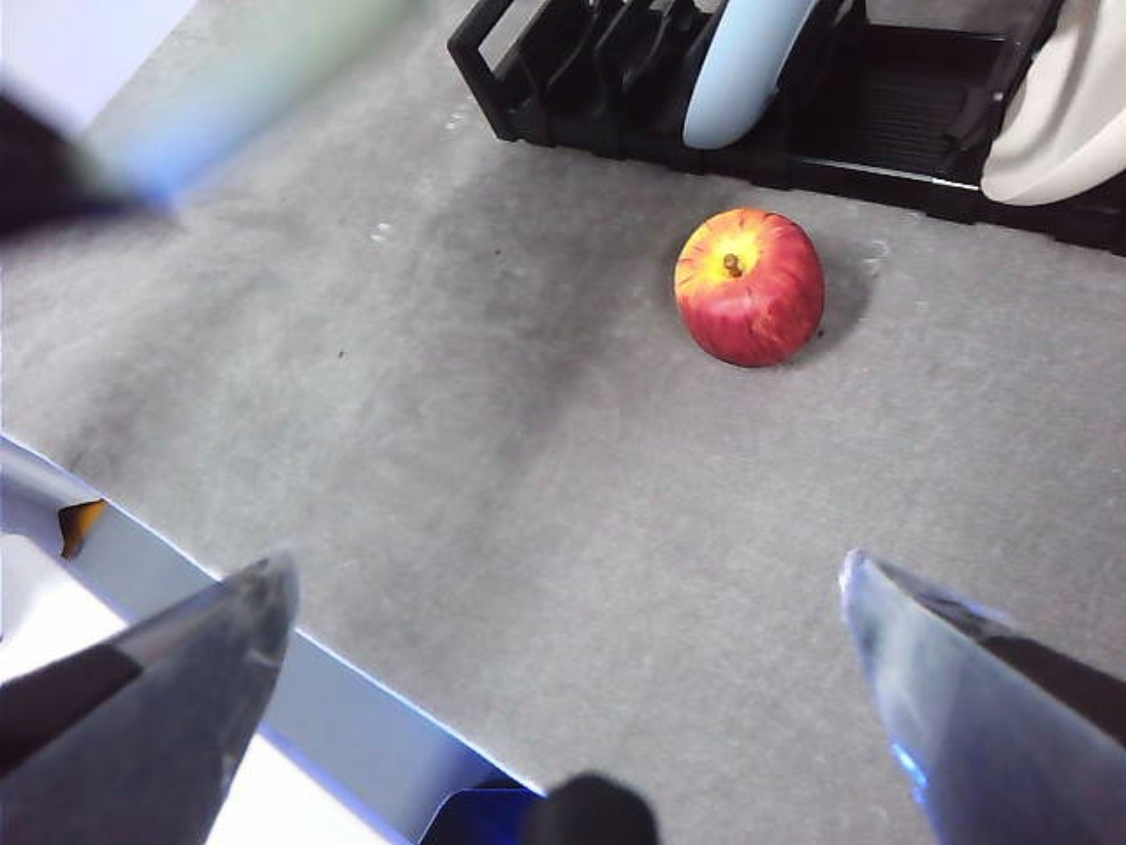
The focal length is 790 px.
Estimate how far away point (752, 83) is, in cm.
36.3
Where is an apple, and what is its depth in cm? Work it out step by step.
Location: (752, 286)
Endpoints: (749, 208), (749, 367)
Size in pixels = 367 − 208 = 159 px
Real size ≈ 7.5 cm
Depth = focal length × real size ÷ size in pixels = 790 × 7.5 ÷ 159 = 37.3 cm
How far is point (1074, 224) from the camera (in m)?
0.373
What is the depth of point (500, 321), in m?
0.484
